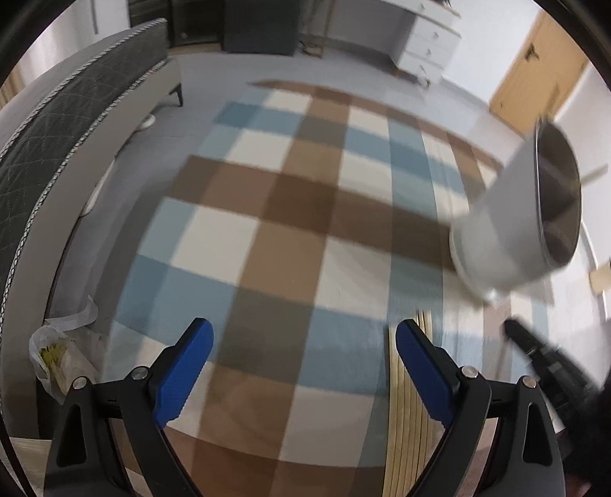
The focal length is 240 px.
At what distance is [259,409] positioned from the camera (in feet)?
0.473

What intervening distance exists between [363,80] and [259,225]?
146.1 cm

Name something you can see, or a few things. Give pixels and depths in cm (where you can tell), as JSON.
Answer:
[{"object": "holder", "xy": [516, 225]}, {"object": "checked tablecloth", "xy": [288, 241], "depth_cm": 20.9}, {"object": "grey padded bed", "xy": [64, 127]}, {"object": "wooden door", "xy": [540, 69]}, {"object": "white dresser", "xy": [429, 48]}, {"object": "plastic bag", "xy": [56, 355]}]

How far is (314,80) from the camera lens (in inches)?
42.39

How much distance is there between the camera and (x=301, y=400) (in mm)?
152

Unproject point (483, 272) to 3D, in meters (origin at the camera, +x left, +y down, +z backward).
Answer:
(-0.170, 0.020, -0.185)

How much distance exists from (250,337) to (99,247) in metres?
0.650

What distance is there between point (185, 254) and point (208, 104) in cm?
96.4

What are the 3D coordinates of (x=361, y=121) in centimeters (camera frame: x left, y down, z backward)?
(-8.3, -19.1, -32.0)

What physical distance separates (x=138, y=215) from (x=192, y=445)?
648 millimetres

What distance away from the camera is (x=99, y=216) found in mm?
549

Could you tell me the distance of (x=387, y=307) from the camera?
0.640 ft

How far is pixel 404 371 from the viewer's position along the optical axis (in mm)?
169

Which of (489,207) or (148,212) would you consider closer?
(489,207)

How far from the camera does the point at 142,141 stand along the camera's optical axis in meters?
0.707

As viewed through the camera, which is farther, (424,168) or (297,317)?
(424,168)

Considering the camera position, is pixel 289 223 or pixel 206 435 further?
pixel 289 223

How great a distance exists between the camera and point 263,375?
157 mm
